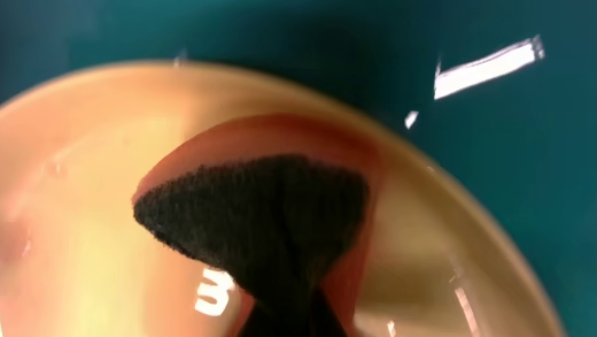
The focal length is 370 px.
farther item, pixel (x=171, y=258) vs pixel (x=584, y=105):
pixel (x=171, y=258)
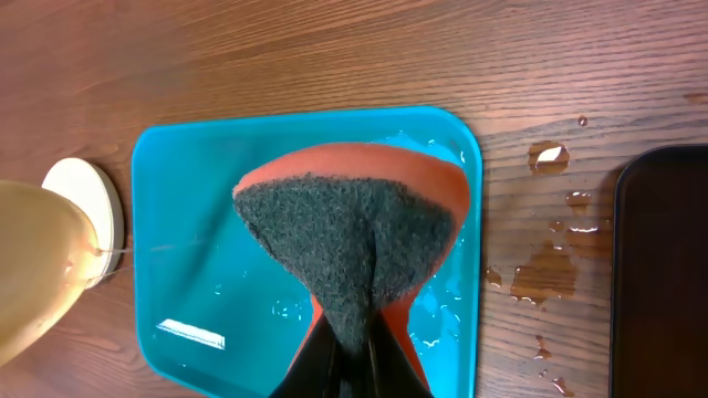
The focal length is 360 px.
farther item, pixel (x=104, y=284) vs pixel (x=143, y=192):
pixel (x=104, y=284)
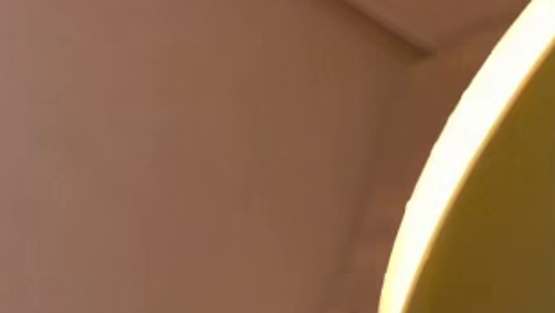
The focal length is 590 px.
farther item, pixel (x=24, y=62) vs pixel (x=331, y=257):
pixel (x=331, y=257)
